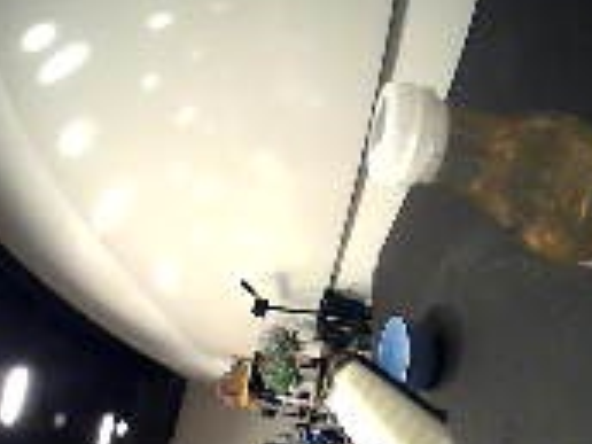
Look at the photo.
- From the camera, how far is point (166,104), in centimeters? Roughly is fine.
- In this image, the depth of point (166,104) is roughly 68 cm.
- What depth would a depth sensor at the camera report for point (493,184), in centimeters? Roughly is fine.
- The depth of point (493,184) is 9 cm.
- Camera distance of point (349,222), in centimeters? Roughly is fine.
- In camera coordinates, point (349,222) has a depth of 93 cm.
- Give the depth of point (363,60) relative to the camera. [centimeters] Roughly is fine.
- The depth at point (363,60) is 53 cm.
